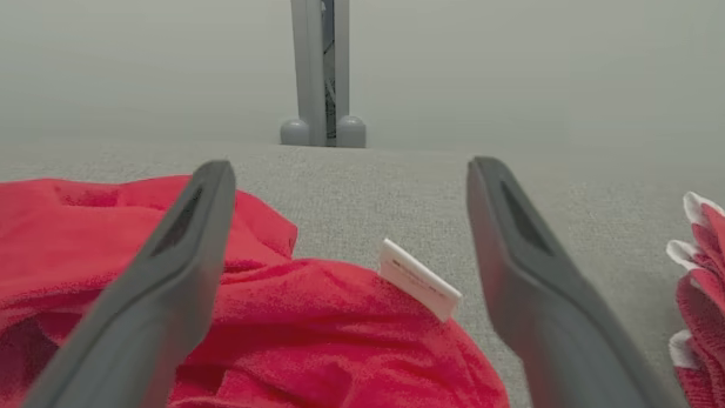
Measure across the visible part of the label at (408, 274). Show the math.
True span ≈ 2.6 cm
Edges: (380, 253), (455, 310)
Span in the image = √((455 − 380)² + (310 − 253)²) = 94 px
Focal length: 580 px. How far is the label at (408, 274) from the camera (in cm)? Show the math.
Depth = focal length × true span / span in the image = 580 × 2.6 / 94 = 16.0 cm
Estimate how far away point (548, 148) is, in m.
0.754
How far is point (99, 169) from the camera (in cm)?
42.0
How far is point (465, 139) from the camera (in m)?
0.761
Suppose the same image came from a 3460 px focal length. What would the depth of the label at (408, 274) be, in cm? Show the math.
Depth = focal length × true span / span in the image = 3460 × 2.6 / 94 = 95.7 cm
